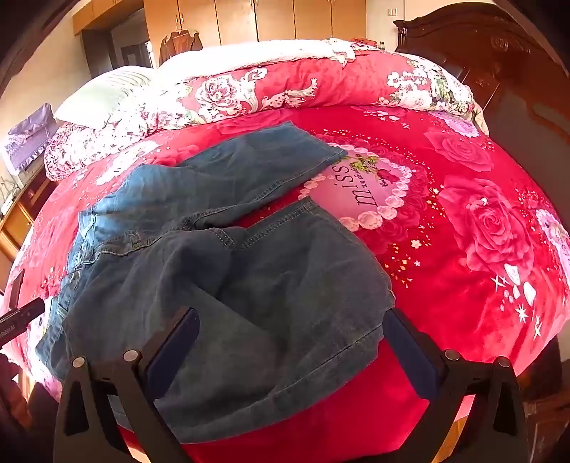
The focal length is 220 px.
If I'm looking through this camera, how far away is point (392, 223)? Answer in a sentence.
Seen from the camera, point (392, 223) lies at a depth of 25 centimetres.

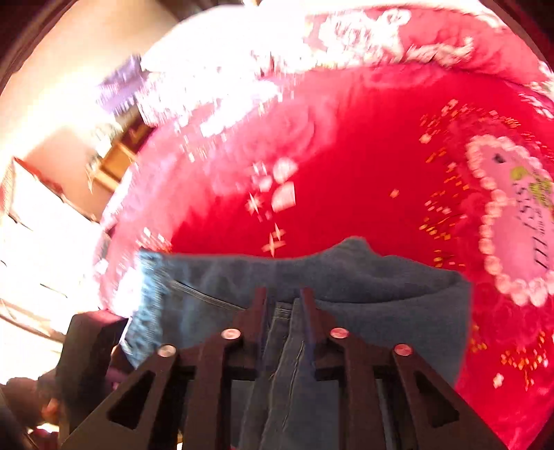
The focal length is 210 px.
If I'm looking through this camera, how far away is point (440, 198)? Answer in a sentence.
Seen from the camera, point (440, 198) lies at a depth of 18 centimetres.

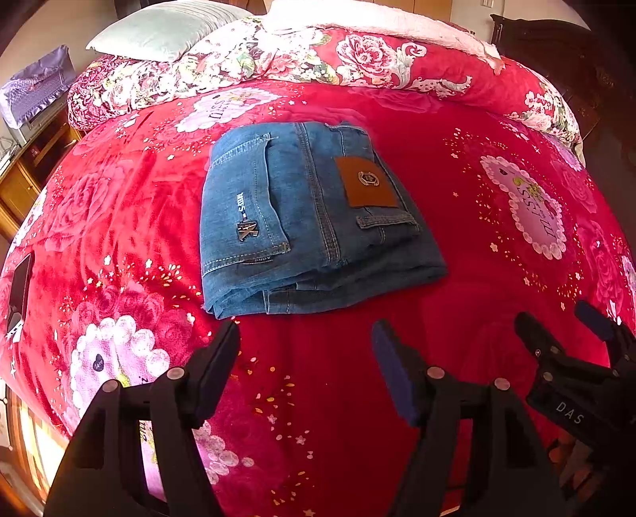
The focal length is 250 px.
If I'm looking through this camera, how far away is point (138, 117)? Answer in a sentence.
Seen from the camera, point (138, 117) lies at a depth of 45 centimetres.

